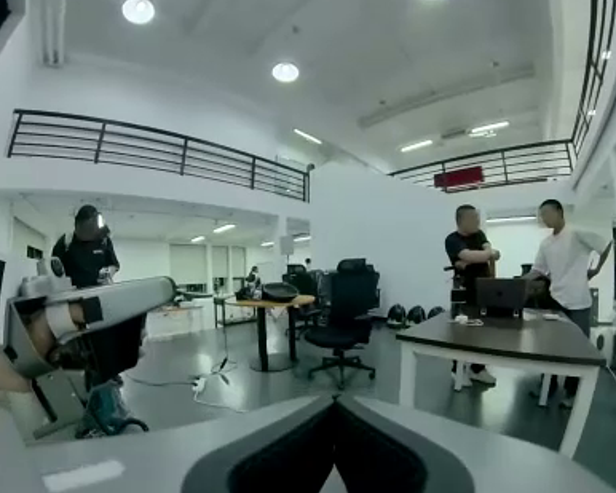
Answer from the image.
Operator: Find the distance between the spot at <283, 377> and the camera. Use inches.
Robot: 83.7 in.
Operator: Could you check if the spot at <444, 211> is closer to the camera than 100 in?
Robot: nope
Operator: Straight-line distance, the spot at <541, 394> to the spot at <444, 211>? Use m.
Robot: That's roughly 3.225 m.
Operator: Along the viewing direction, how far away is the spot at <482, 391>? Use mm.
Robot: Looks like 1451 mm.
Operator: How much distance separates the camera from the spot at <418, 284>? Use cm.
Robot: The depth is 381.0 cm.
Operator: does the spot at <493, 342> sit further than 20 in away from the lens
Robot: yep
